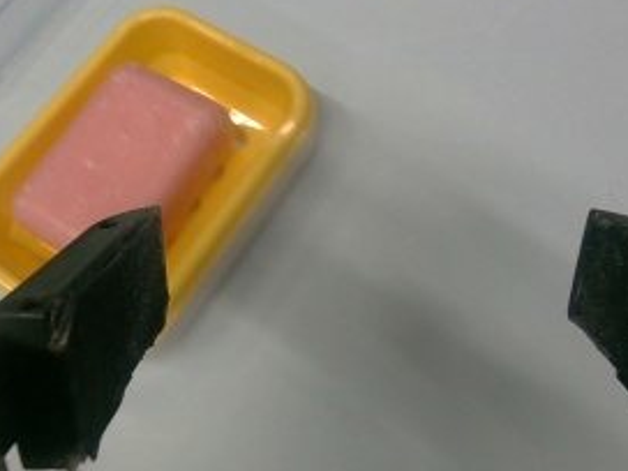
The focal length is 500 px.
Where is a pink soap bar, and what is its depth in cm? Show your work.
Pixel: (137, 155)
Edges: (69, 125), (184, 214)
Apparent size = √((184 - 69)² + (214 - 125)²) = 145 px
Actual size ≈ 5.5 cm
Depth = focal length · actual size / apparent size = 500 · 5.5 / 145 = 19.0 cm
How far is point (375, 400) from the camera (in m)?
0.190
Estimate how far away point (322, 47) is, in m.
0.243
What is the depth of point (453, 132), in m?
0.225
